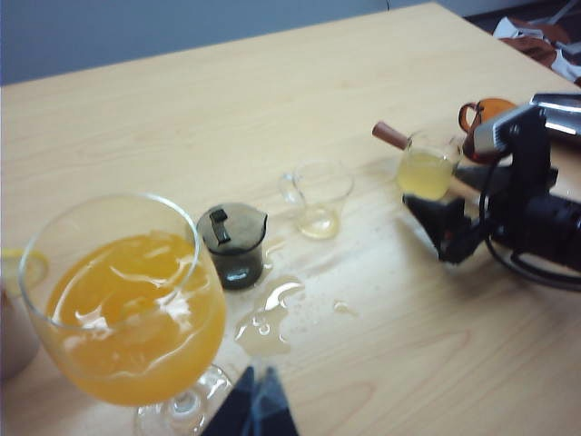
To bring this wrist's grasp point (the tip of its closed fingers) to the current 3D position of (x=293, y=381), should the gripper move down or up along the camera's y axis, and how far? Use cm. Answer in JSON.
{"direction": "down", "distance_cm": 9.0}

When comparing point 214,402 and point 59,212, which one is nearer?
point 214,402

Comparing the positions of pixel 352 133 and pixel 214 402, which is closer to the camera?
pixel 214 402

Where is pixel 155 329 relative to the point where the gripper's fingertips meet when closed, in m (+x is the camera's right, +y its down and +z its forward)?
(-0.043, 0.003, 0.057)

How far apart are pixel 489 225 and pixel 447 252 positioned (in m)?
0.05

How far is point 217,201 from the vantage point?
0.45 meters

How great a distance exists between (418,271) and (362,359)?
111mm

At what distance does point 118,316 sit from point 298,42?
0.63m

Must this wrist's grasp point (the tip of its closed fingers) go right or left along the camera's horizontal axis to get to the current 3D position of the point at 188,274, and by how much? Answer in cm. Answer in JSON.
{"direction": "left", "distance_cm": 3.4}

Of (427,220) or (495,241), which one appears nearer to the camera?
(495,241)

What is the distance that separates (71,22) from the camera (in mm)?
1522

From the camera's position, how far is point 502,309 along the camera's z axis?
380mm

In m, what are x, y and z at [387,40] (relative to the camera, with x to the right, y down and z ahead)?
(0.156, -0.313, 0.724)

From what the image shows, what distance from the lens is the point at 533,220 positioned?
1.148ft

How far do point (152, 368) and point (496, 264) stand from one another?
1.178ft

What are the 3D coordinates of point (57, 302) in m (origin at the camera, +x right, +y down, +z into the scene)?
(-0.098, 0.034, 0.168)

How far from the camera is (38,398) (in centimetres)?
30.9

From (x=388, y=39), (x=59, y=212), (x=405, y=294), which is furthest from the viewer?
(x=388, y=39)

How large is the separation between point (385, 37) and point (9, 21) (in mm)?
1403

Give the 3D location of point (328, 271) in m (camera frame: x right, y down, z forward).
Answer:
(0.029, 0.050, 0.398)

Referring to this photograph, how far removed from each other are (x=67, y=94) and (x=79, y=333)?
1.746ft

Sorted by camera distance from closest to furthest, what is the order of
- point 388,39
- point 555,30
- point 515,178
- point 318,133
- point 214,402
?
point 214,402 → point 515,178 → point 318,133 → point 388,39 → point 555,30

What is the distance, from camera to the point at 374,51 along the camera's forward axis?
0.70 metres

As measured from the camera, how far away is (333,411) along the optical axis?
0.31 meters

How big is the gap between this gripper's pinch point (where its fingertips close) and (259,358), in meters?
0.26

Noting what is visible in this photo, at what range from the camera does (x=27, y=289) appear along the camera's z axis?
6.11 inches

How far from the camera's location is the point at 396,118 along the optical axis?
57.1 cm
